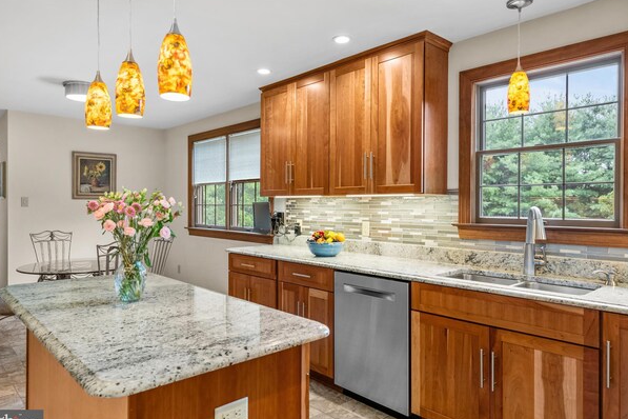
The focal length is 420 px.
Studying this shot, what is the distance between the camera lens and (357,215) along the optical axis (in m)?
3.71

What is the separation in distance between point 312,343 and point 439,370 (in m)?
1.02

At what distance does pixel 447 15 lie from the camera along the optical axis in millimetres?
2595

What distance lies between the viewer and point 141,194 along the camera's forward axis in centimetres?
180

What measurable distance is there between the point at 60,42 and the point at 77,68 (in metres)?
0.63

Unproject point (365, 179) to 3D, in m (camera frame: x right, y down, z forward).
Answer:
(0.39, -0.23, 3.16)

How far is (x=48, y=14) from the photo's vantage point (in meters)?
2.60

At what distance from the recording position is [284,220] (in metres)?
4.44

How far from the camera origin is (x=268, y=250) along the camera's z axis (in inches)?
153

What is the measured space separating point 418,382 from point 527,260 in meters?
0.97

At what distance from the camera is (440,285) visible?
2.39 m

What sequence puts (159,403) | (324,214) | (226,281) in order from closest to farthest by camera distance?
(159,403), (324,214), (226,281)

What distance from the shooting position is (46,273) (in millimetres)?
3635

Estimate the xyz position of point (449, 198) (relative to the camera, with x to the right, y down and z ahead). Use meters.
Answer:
(0.98, -0.08, 3.04)

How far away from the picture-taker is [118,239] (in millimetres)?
1767

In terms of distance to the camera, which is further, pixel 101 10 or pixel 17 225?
pixel 17 225

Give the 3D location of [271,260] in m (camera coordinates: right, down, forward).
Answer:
(-0.35, 0.43, 3.50)

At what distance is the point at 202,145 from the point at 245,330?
486 centimetres

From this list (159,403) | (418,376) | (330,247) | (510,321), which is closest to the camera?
(159,403)

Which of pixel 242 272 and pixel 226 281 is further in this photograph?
pixel 226 281

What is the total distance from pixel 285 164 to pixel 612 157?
245 cm

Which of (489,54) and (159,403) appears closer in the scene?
(159,403)

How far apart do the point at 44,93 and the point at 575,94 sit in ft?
16.1
